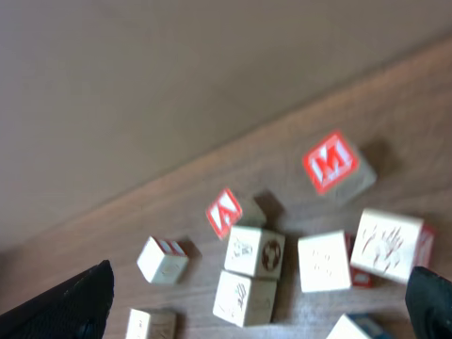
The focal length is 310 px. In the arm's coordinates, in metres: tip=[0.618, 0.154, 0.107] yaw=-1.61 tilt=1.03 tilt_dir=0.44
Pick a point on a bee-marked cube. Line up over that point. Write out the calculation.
Bee-marked cube: at (395, 236)
Spot straight below the gripper: (379, 294)
Error right in the picture ≈ 0.022 m
Error up in the picture ≈ 0.025 m
Picture right, in the arm's axes = (cos(yaw), sin(yaw)) = (cos(-1.61), sin(-1.61)) = (-0.039, -0.999)
Picture up, in the arm's axes = (-sin(yaw), cos(yaw)) = (0.999, -0.039)
Move = error right × picture right + error up × picture up = 0.022 × (-0.039, -0.999) + 0.025 × (0.999, -0.039) = (0.024, -0.023) m
Target = tip + move = (0.618, 0.154) + (0.024, -0.023) = (0.642, 0.131) m
Length of the move = √(0.024² + (-0.023)²) = 0.033 m
Already lined up (within 0.02 m)? 0.033 ≥ 0.02, so no
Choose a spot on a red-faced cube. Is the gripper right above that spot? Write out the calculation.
Red-faced cube: at (339, 169)
Spot straight below the gripper: (379, 294)
Error right in the picture ≈ -0.003 m
Error up in the picture ≈ 0.069 m
Picture right, in the arm's axes = (cos(yaw), sin(yaw)) = (cos(-1.61), sin(-1.61)) = (-0.039, -0.999)
Picture up, in the arm's axes = (-sin(yaw), cos(yaw)) = (0.999, -0.039)
Move = error right × picture right + error up × picture up = -0.003 × (-0.039, -0.999) + 0.069 × (0.999, -0.039) = (0.069, 0.000) m
Target = tip + move = (0.618, 0.154) + (0.069, 0.000) = (0.687, 0.154) m
Length of the move = √(0.069² + 0.000²) = 0.069 m
Lined up (within 0.02 m)? 0.069 ≥ 0.02, so no
